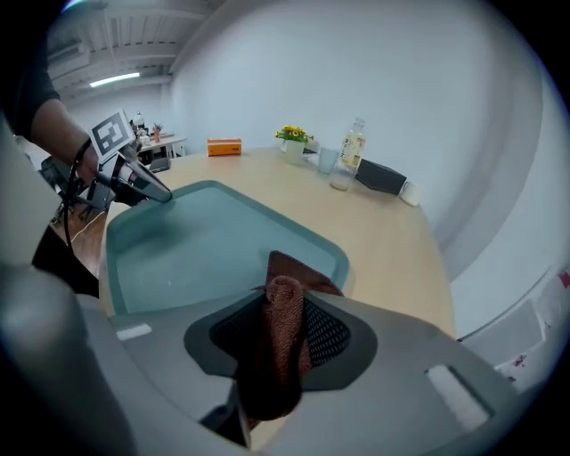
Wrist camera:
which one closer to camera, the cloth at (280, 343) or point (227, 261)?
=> The cloth at (280, 343)
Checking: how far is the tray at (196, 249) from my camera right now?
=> 160 millimetres
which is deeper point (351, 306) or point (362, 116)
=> Point (362, 116)
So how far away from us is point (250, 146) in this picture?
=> 1165 millimetres
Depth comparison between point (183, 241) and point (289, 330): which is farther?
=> Point (183, 241)
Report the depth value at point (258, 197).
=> 288 millimetres
